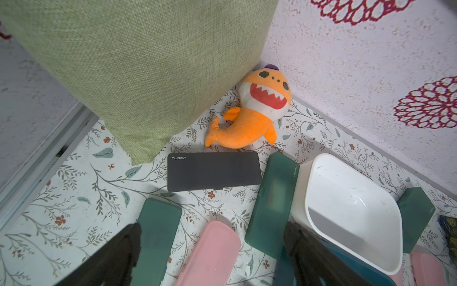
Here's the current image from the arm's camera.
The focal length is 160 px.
* **gripper approach distance the black case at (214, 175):** 7.5 inches
* **the black case horizontal offset from tool tip:** Left by 0.3 inches
